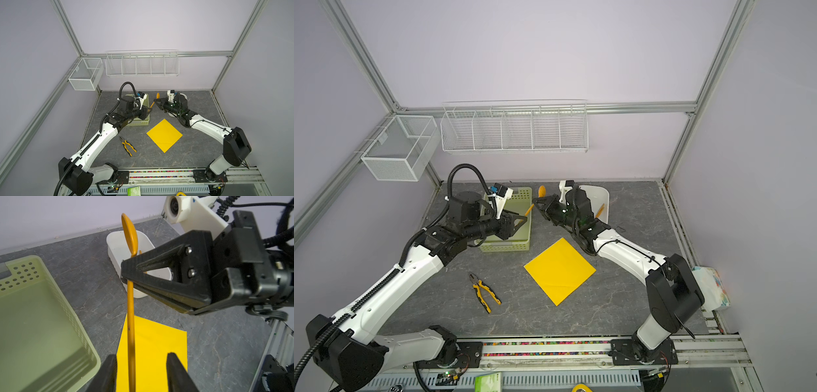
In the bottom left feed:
[INFO] finger-to-yellow paper napkin near (154, 333) gap: 319 millimetres
[INFO] depth of the pale green perforated basket near (32, 261): 326 millimetres
[INFO] the pale green perforated basket near (32, 261) side-to-side offset relative to the gripper: 255 millimetres left
